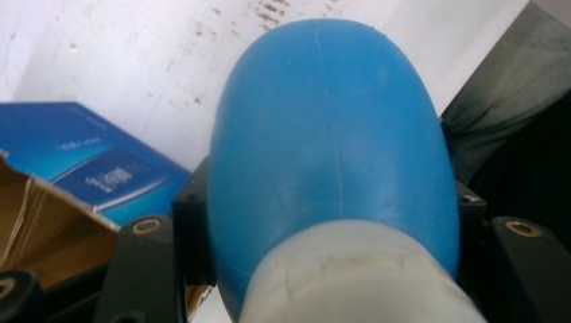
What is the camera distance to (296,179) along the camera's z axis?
2.59 inches

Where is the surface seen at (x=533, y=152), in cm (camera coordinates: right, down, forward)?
(36.2, -1.3, 42.3)

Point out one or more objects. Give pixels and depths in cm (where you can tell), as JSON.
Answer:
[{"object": "white cap", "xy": [350, 276]}, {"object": "bottle", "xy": [330, 135], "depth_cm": 6.7}, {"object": "blue box", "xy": [86, 167], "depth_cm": 25.7}]

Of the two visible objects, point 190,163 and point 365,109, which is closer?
point 365,109

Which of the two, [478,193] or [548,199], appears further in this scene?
[478,193]

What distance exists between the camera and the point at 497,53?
1.386 ft

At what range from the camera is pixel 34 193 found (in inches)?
8.51

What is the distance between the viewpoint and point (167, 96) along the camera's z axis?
353mm

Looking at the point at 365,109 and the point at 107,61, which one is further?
the point at 107,61

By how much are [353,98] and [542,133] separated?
19.87 inches

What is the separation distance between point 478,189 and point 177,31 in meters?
0.503

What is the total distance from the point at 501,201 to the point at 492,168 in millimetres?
55

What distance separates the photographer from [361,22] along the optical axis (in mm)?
331

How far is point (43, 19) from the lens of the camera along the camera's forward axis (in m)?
0.333

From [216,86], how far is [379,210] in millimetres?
321

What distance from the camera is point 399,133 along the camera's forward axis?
0.225 ft

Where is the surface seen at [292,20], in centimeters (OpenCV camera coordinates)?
(0.8, -16.0, 33.0)

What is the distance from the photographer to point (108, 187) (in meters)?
0.251
